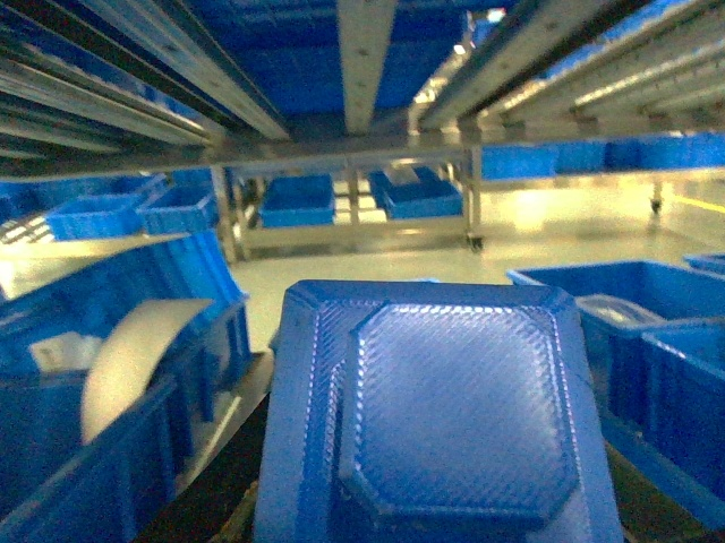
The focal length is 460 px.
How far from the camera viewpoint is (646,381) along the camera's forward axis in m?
0.604

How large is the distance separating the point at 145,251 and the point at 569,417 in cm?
69.7

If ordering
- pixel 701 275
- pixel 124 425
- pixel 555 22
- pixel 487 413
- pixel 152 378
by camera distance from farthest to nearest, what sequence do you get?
pixel 701 275 > pixel 152 378 > pixel 124 425 > pixel 555 22 > pixel 487 413

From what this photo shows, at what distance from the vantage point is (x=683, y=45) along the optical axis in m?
0.428

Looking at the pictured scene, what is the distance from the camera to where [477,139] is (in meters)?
0.873

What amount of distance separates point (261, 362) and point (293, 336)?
968mm

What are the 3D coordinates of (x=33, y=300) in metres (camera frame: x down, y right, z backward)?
(0.021, -0.438, -0.590)

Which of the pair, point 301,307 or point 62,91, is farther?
point 62,91

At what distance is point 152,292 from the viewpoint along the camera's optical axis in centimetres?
64.5

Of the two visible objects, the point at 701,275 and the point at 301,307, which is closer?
the point at 301,307

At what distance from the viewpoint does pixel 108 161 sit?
2.832ft

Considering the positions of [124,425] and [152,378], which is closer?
[124,425]

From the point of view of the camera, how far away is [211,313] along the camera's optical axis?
0.789m

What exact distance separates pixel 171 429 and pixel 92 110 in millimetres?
394

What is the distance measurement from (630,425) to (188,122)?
810mm

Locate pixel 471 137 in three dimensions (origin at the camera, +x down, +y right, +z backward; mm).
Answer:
(-281, 190, -874)

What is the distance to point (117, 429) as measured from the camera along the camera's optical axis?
0.431 m

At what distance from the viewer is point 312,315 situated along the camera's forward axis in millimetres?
64

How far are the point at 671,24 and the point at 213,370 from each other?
75.6 centimetres

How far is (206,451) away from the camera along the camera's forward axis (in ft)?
2.241

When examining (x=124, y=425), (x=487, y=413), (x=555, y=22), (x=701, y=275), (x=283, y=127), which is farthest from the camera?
(x=701, y=275)

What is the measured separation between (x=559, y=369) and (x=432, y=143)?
2.824 ft

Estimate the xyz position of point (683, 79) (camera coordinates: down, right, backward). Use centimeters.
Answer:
(-26.7, 40.6, -59.3)
